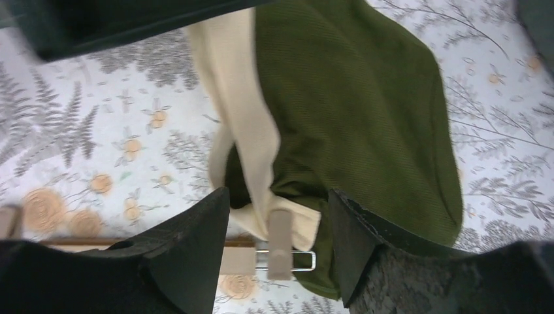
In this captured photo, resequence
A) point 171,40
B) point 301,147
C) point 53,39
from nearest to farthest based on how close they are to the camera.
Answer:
point 53,39 → point 301,147 → point 171,40

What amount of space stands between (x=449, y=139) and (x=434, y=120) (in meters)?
0.022

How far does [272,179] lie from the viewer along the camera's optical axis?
239mm

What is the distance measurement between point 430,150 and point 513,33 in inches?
5.81

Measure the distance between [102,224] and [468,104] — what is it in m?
0.355

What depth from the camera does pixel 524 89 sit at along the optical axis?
0.266 m

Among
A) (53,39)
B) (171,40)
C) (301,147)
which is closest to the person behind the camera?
(53,39)

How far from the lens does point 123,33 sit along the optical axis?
0.084 metres

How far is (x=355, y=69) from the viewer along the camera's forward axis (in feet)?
0.784

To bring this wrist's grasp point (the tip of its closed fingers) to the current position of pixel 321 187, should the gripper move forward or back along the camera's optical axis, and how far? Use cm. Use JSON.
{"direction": "forward", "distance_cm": 9.0}

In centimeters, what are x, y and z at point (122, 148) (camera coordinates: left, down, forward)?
(14.2, -1.1, 25.5)

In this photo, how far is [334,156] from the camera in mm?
237

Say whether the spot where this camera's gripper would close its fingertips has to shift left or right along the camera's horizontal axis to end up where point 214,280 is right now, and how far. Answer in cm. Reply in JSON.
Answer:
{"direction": "left", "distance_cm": 2.6}

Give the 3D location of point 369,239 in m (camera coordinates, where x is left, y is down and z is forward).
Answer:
(-0.026, 0.023, 0.081)

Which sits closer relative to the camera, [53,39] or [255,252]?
[53,39]

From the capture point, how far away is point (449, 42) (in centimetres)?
26.5

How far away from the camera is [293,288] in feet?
0.836

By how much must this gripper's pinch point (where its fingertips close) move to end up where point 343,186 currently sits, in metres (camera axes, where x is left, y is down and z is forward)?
(-0.055, 0.005, 0.089)

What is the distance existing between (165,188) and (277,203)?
0.103 metres

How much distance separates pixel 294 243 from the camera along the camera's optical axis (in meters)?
0.240

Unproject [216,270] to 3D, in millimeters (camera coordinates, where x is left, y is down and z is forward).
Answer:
(27, 46, 120)

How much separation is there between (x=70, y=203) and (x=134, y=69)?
0.135 m

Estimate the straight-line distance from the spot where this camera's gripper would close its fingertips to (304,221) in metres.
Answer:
0.099

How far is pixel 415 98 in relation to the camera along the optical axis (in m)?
0.251

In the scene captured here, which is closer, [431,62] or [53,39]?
[53,39]

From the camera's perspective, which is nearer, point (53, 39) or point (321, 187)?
point (53, 39)

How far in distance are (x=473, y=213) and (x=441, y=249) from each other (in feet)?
0.780
